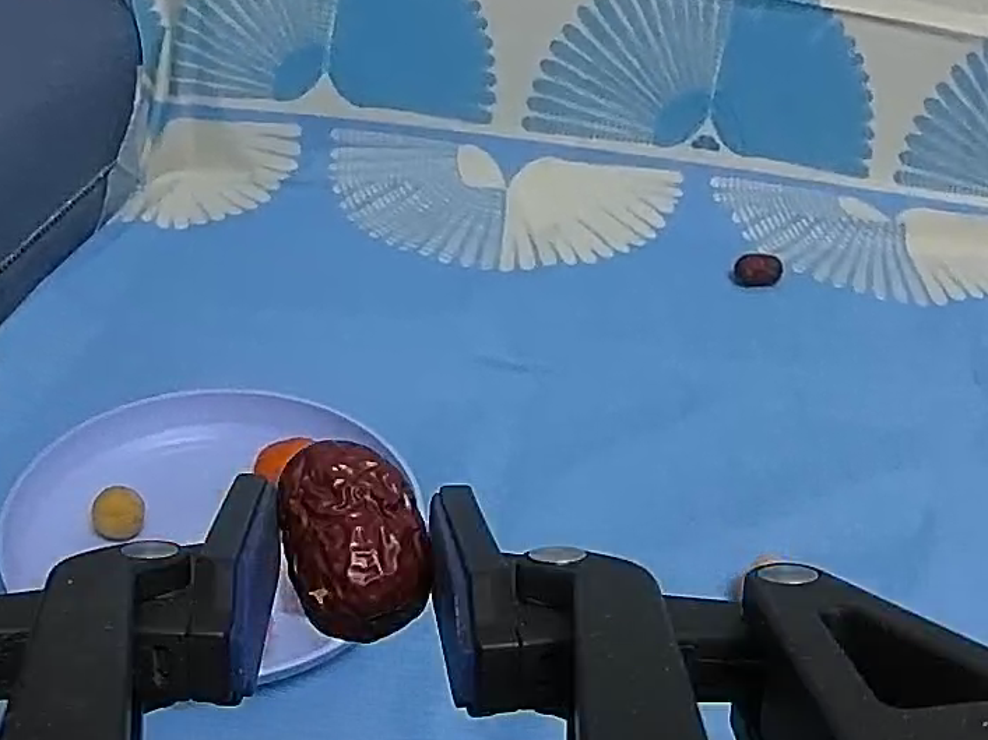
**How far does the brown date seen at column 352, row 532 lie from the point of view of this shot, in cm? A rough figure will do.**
13 cm

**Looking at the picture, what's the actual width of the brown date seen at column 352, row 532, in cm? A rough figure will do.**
2 cm

